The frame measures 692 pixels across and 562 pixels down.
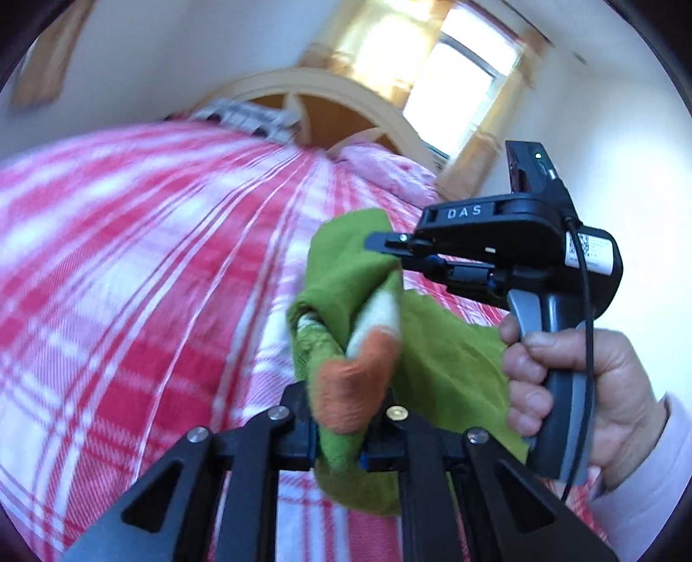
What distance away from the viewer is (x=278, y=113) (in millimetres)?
966

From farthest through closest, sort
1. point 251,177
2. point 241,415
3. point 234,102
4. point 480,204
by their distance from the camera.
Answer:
point 234,102 > point 251,177 > point 241,415 > point 480,204

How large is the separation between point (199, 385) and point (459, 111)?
5.933 ft

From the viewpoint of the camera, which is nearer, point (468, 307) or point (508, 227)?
point (508, 227)

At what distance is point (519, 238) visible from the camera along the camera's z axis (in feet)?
0.303

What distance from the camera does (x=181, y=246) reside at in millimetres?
221

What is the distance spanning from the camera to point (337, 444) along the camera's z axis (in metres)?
0.076

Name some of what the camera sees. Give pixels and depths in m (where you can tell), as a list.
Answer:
- green garment [346,277]
- plaid bed [130,260]: 0.178 m

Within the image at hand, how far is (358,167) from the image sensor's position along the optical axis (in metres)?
1.019

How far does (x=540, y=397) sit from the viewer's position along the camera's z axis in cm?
10.7

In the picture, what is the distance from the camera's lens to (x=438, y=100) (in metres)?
1.183

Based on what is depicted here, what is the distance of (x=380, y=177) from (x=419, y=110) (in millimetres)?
695

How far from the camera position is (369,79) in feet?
3.436

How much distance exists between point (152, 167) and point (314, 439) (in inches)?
18.87

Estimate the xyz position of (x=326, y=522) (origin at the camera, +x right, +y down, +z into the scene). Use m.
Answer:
(-0.007, 0.111, 0.105)

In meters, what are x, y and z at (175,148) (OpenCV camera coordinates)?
(-0.357, -0.337, 0.443)

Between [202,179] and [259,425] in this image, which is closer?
[259,425]

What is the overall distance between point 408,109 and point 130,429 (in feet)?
5.552
